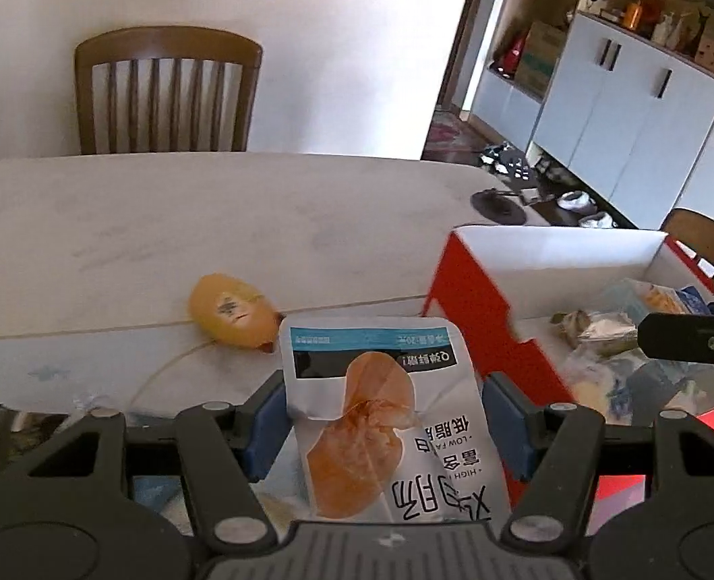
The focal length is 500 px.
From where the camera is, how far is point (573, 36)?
2243 mm

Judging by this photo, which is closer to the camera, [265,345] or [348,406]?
[348,406]

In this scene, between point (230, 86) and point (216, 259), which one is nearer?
point (216, 259)

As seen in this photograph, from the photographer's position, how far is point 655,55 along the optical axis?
181.1cm

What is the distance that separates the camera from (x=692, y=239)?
31.45 inches

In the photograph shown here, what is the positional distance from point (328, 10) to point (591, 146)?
1722 millimetres

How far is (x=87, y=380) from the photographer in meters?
0.33

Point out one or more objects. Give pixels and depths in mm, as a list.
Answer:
- white pouch [388,419]: 139 mm
- yellow packet [233,311]: 362 mm
- desk [58,243]: 435 mm

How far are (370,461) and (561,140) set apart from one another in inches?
107.32

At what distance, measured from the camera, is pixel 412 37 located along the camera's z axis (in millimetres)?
1255

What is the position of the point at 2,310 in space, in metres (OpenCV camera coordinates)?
(-0.308, 0.023, 0.357)

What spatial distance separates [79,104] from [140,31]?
0.22 m

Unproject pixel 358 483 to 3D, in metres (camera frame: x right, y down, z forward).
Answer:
(0.000, 0.051, 0.126)

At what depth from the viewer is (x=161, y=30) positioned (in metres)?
0.98

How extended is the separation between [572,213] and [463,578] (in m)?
2.68

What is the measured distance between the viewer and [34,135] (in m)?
1.05

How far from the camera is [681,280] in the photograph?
0.45m

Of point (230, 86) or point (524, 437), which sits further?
point (230, 86)
